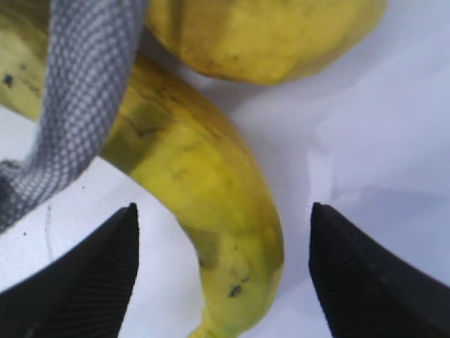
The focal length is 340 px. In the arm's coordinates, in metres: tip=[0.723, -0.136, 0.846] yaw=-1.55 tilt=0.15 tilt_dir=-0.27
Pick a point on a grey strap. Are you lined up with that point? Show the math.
Grey strap: at (78, 105)
Spot straight below the gripper: (223, 228)
Offset right in the picture ≈ -0.033 m
Offset up in the picture ≈ 0.048 m
Picture right, in the arm's axes = (cos(yaw), sin(yaw)) = (cos(-1.55), sin(-1.55)) = (0.021, -1.000)
Picture up, in the arm's axes = (-sin(yaw), cos(yaw)) = (1.000, 0.021)
Move = offset right * picture right + offset up * picture up = -0.033 * (0.021, -1.000) + 0.048 * (1.000, 0.021) = (0.047, 0.034) m
New position = tip + move = (0.723, -0.136) + (0.047, 0.034) = (0.770, -0.102) m
Distance to move = sqrt(0.047^2 + 0.034^2) = 0.058 m
Lined up (within 0.02 m)? 0.058 >= 0.02, so no
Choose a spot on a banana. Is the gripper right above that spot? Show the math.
Banana: at (190, 177)
Spot straight below the gripper: (223, 228)
Offset right in the picture ≈ -0.010 m
Offset up in the picture ≈ 0.025 m
Picture right, in the arm's axes = (cos(yaw), sin(yaw)) = (cos(-1.55), sin(-1.55)) = (0.021, -1.000)
Picture up, in the arm's axes = (-sin(yaw), cos(yaw)) = (1.000, 0.021)
Move = offset right * picture right + offset up * picture up = -0.010 * (0.021, -1.000) + 0.025 * (1.000, 0.021) = (0.025, 0.011) m
New position = tip + move = (0.723, -0.136) + (0.025, 0.011) = (0.748, -0.125) m
Distance to move = sqrt(0.025^2 + 0.011^2) = 0.027 m
Lined up (within 0.02 m)? 0.027 >= 0.02, so no
